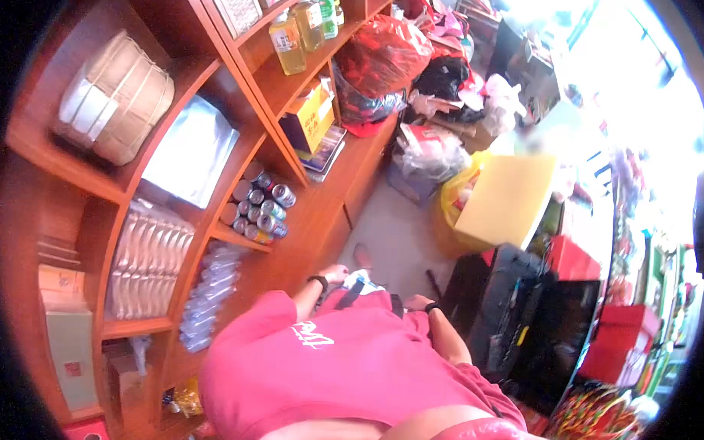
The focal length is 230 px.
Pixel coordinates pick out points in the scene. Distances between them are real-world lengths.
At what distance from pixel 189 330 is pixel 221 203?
2.205 ft

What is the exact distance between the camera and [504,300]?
0.652m

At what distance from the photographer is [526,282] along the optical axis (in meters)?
0.650

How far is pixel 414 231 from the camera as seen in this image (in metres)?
2.120

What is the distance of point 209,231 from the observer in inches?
19.85

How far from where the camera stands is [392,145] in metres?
1.348

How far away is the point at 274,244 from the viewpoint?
35.93 inches

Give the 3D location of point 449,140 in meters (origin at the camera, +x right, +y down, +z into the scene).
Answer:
(0.576, -0.472, 1.244)

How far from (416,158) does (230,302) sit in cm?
111.9

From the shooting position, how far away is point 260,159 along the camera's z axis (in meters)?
0.928

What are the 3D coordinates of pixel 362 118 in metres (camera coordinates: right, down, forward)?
(0.044, -0.432, 0.929)

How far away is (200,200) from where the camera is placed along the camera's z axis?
1.618ft

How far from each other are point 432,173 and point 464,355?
0.934 m

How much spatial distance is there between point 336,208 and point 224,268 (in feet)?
1.689

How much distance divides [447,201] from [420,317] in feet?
2.512

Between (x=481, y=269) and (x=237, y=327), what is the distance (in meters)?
0.778

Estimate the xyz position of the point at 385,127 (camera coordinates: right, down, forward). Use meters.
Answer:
(0.155, -0.435, 1.033)

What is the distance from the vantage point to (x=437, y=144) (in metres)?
1.132
